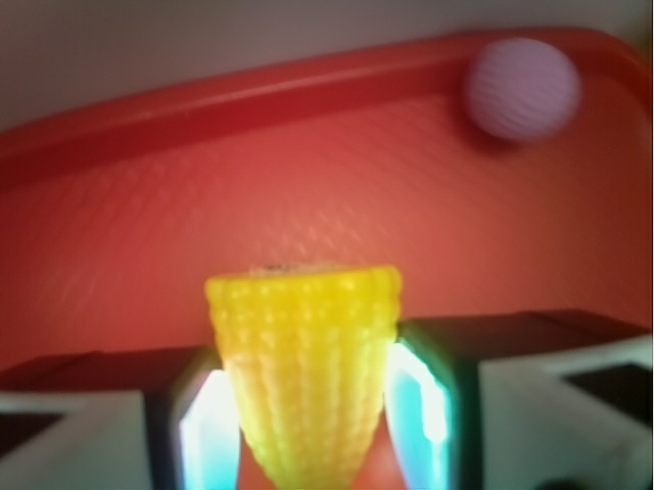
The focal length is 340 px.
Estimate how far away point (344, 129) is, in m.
0.148
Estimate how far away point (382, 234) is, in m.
0.144
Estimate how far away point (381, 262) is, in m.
0.143
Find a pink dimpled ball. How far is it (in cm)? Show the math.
Position in the image: (520, 89)
Edges: (465, 89), (579, 89)
Span in pixels = 579 − 465 = 114 px
Real span ≈ 4.4 cm
Distance = focal length × real span ÷ span in pixels = 340 × 4.4 ÷ 114 = 13.1 cm
